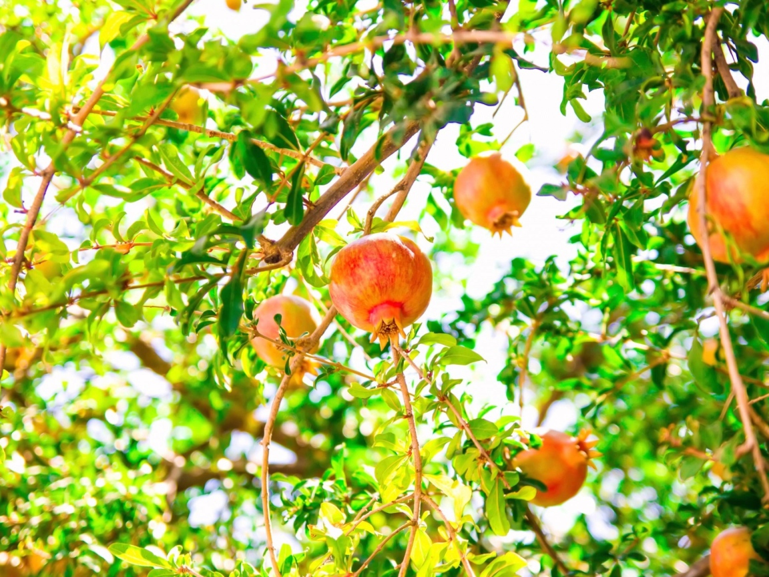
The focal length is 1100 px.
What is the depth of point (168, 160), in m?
0.908
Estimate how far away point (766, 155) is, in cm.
77.0
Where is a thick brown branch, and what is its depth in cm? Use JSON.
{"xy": [348, 183], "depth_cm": 91.4}
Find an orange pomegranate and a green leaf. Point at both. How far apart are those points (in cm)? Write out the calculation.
Orange pomegranate: pixel (380, 284), depth: about 89.1 cm
Green leaf: pixel (231, 306), depth: about 79.8 cm
Difference across the image: about 11.0 cm
Depth difference = 89.1 - 79.8 = 9.3 cm
Distance = sqrt(difference across the image^2 + depth difference^2) = sqrt(11.0^2 + 9.3^2) = 14.4 cm
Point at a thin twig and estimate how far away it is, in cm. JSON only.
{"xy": [227, 137], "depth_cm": 90.8}
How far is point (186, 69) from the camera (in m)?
0.742
